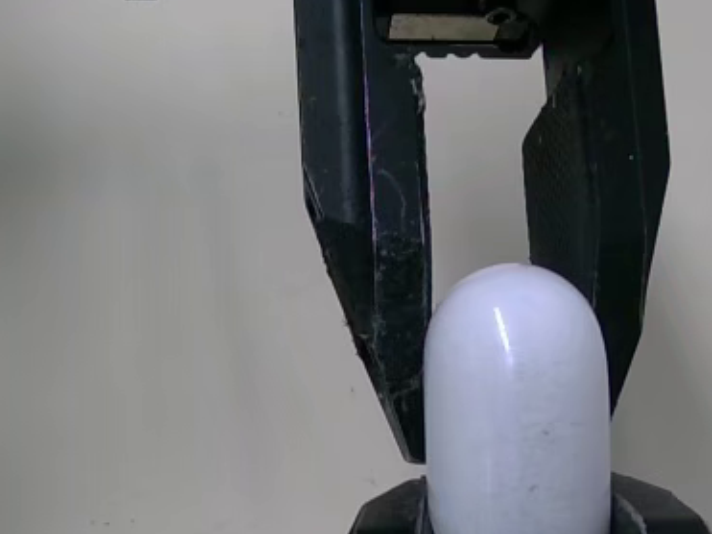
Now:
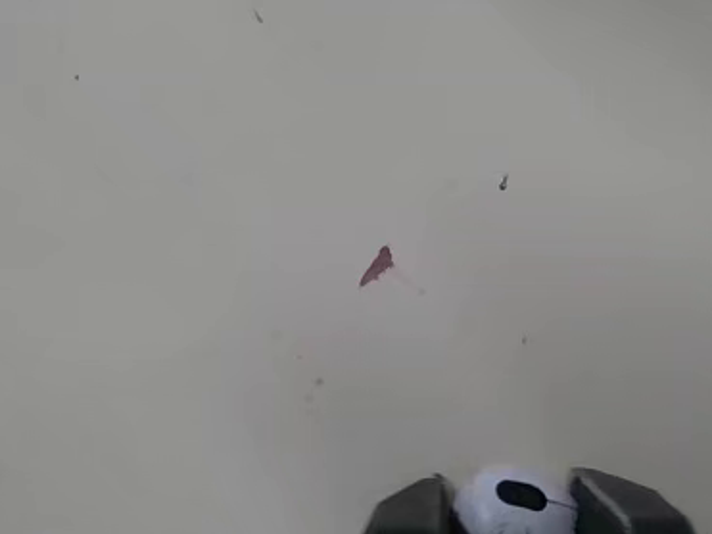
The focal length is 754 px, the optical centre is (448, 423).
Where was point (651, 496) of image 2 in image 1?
on the gripper
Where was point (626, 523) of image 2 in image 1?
on the gripper
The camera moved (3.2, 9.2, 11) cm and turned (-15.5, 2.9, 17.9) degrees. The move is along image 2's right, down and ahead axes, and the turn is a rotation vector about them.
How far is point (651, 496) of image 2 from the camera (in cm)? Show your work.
In image 1: it moves with the camera, so can't triangulate
Depth by eye ≈ 8.9 cm
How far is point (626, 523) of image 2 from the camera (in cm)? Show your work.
In image 1: it moves with the camera, so can't triangulate
Depth by eye ≈ 7.9 cm
